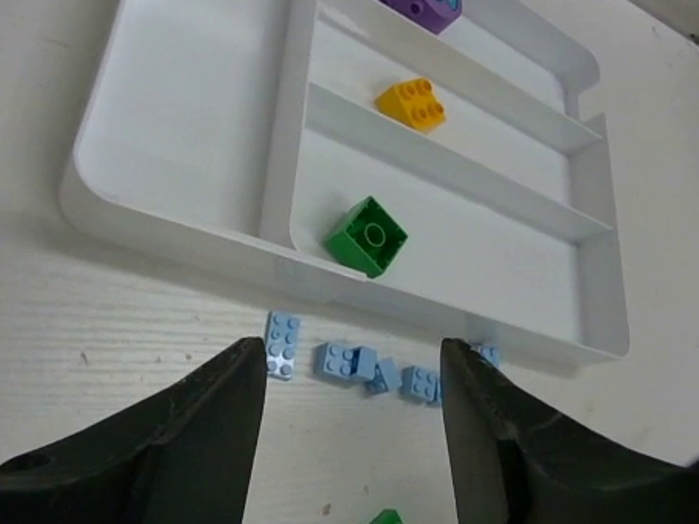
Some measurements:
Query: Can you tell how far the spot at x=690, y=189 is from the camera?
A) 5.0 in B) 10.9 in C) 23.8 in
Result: C
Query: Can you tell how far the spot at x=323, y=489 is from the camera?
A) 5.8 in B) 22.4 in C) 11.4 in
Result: C
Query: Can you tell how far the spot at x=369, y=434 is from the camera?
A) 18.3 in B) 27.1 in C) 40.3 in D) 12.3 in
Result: D
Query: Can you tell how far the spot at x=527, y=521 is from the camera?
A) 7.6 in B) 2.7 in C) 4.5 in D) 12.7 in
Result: B
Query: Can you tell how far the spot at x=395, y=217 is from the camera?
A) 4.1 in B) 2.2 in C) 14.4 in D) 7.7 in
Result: C
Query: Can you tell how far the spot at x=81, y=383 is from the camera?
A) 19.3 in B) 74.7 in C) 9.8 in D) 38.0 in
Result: C
